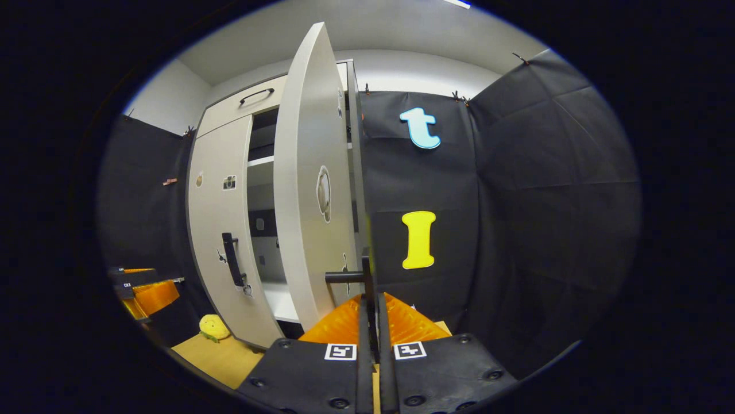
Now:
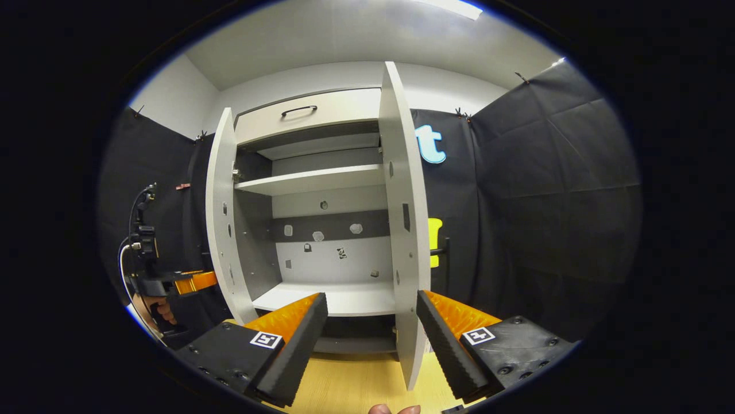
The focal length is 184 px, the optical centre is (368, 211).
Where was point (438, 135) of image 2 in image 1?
[432, 119]
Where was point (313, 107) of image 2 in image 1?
[270, 90]
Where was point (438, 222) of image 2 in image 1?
[431, 215]
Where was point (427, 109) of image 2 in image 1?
[419, 92]
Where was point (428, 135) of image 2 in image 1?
[419, 118]
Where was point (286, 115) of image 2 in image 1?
[245, 101]
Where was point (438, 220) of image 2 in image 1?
[431, 213]
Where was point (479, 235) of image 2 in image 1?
[479, 231]
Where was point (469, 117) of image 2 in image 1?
[468, 100]
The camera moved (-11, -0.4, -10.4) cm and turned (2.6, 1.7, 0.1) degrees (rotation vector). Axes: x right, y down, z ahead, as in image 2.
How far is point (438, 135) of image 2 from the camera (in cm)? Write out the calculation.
In image 1: (432, 119)
Lens distortion: too large to triangulate
Depth ≈ 97.6 cm
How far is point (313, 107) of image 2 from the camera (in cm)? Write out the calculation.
In image 1: (270, 90)
Lens distortion: too large to triangulate
Depth ≈ 44.3 cm
